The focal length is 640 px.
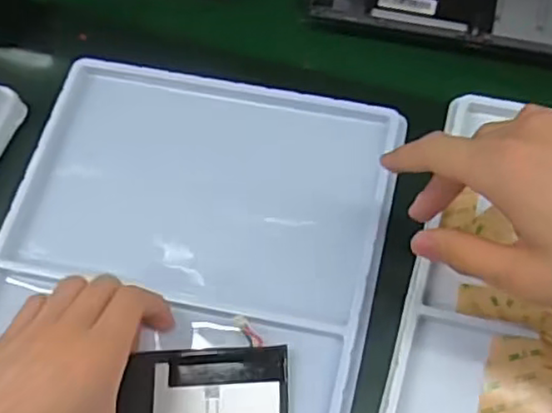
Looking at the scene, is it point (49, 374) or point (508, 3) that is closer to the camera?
point (49, 374)

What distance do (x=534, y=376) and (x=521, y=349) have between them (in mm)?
18

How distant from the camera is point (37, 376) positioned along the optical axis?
1.035 ft

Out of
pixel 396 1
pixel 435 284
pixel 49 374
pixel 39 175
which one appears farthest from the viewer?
pixel 396 1

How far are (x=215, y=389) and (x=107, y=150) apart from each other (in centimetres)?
19.0

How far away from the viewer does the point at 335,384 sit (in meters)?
0.375

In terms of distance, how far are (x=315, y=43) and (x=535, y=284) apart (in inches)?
12.06

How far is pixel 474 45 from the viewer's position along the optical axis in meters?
0.474

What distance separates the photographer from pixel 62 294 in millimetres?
372

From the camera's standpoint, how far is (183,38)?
51.8 centimetres

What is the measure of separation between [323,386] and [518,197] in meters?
0.182

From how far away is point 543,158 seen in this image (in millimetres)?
244

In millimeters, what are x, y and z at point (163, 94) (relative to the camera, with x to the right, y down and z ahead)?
(-79, -80, 485)

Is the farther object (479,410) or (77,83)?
(77,83)

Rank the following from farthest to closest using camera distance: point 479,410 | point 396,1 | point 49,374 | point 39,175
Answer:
1. point 396,1
2. point 39,175
3. point 479,410
4. point 49,374

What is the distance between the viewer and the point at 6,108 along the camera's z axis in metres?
0.479

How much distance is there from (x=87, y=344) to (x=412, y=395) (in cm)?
18.0

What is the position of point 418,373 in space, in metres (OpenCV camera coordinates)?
(0.085, 0.099, 0.368)

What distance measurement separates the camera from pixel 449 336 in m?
0.375

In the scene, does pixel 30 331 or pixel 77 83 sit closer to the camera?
pixel 30 331

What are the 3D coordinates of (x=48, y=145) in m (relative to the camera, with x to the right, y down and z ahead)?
(-0.152, -0.041, 0.466)

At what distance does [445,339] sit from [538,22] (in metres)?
0.267

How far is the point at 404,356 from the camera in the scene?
1.222 ft
